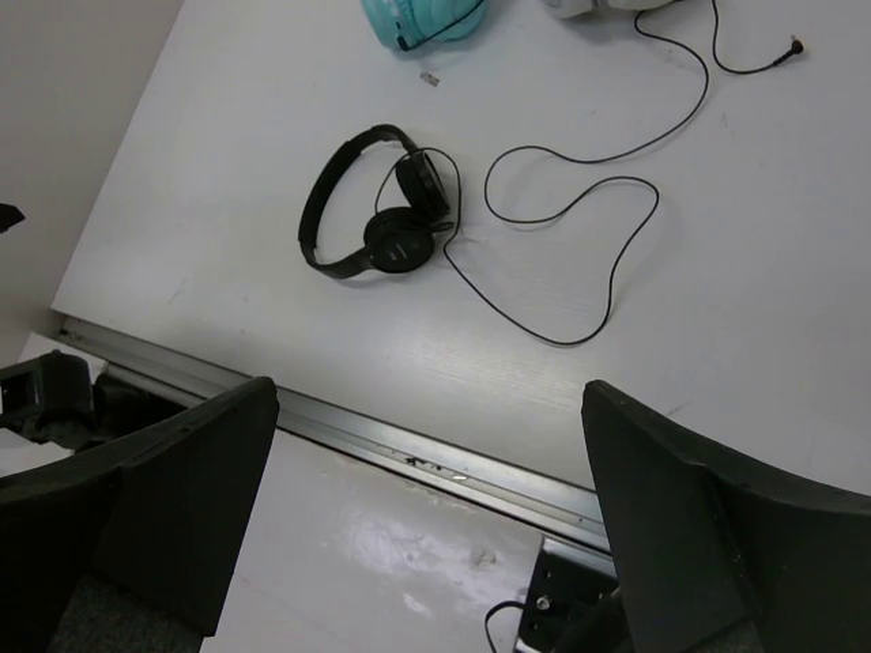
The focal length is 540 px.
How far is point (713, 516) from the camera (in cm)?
7.6
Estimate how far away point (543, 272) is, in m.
0.49
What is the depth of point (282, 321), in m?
0.60
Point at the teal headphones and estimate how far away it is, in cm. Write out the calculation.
Position in the image: (403, 23)
Edge pixels: (372, 25), (478, 25)
Span in the image = 478 - 372 = 106 px
True span ≈ 12.0 cm
Depth = focal length · true span / span in the image = 540 · 12.0 / 106 = 61.1 cm
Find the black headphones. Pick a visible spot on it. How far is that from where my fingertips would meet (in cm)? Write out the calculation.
Where the fingertips would meet: at (426, 391), depth ≈ 14.9 cm
Black headphones: at (400, 231), depth ≈ 50.4 cm
Ahead = object depth - fingertip depth = 50.4 - 14.9 = 35.5 cm
Right of the fingertips ≈ -3.8 cm
Down from the fingertips ≈ -10.5 cm
Total distance = √(ahead² + right² + down²) = √(35.5² + (-3.8)² + (-10.5)²) = 37.2 cm
